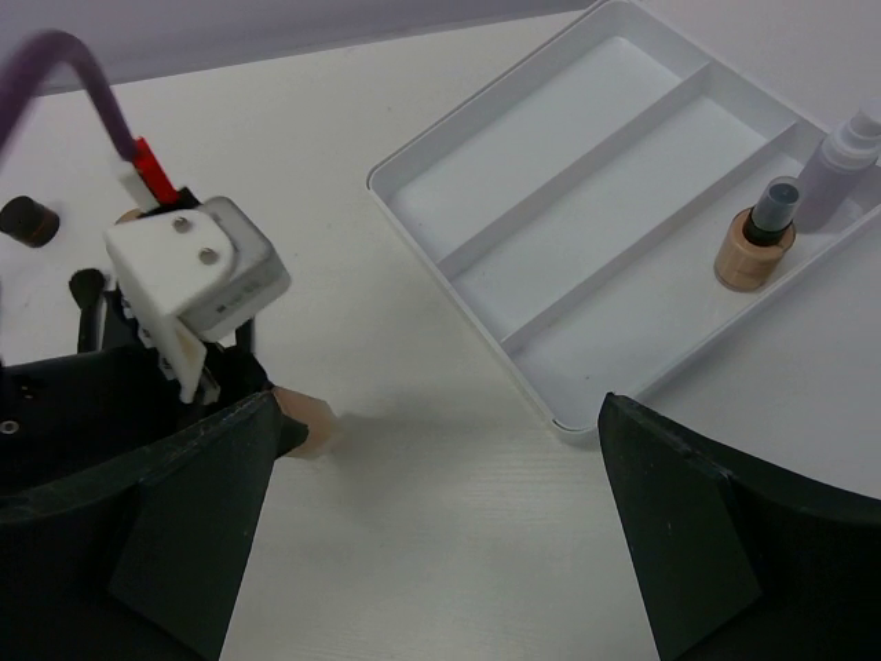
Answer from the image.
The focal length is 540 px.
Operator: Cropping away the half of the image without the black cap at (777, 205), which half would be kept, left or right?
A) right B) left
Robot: A)
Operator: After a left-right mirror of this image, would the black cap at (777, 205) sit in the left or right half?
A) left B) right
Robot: A)
